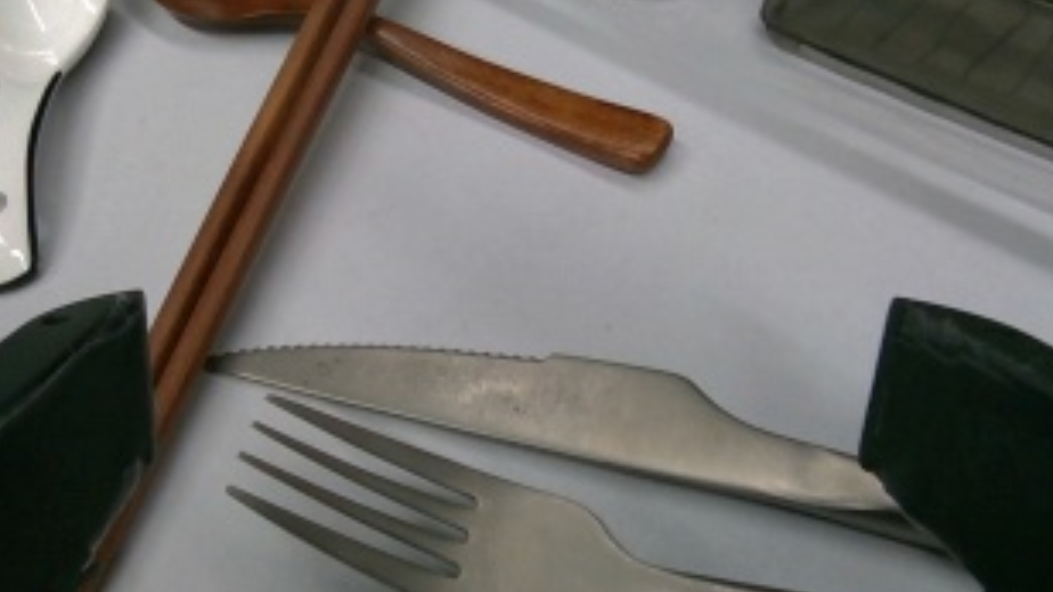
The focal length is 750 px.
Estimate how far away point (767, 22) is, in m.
0.192
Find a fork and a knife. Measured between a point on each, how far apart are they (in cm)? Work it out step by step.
Fork: pixel (528, 569), depth ~ 12.1 cm
Knife: pixel (620, 415), depth ~ 13.5 cm
Gap across the image ~ 2.9 cm
Depth gap = 13.5 - 12.1 = 1.4 cm
Total distance = sqrt(gap across the image**2 + depth gap**2) = sqrt(2.9**2 + 1.4**2) = 3.2 cm
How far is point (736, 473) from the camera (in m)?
0.125
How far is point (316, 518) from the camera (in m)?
0.131
